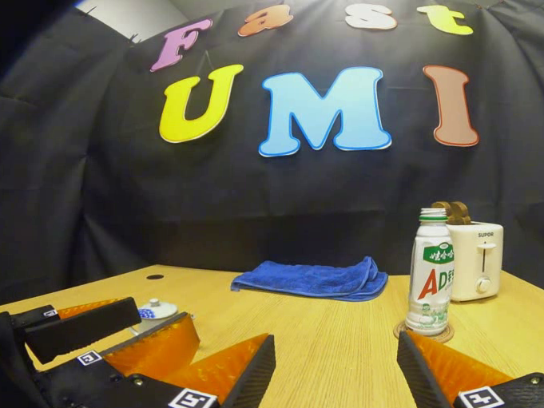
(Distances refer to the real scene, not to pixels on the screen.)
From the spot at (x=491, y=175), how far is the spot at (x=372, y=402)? 69.7 centimetres
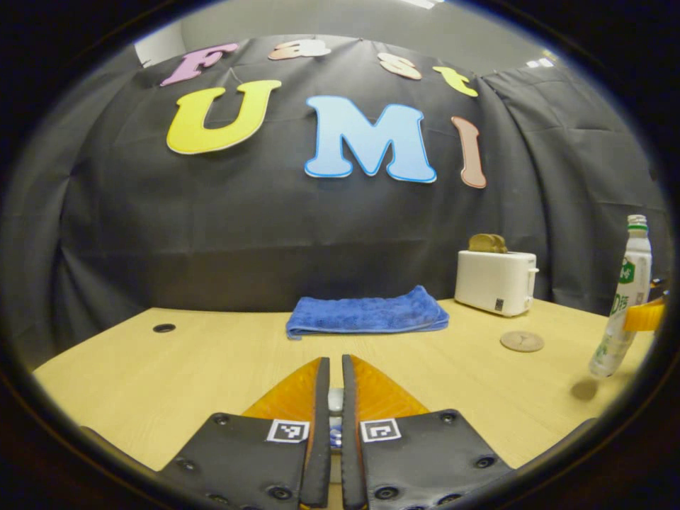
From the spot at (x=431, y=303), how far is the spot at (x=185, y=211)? 68.8 centimetres
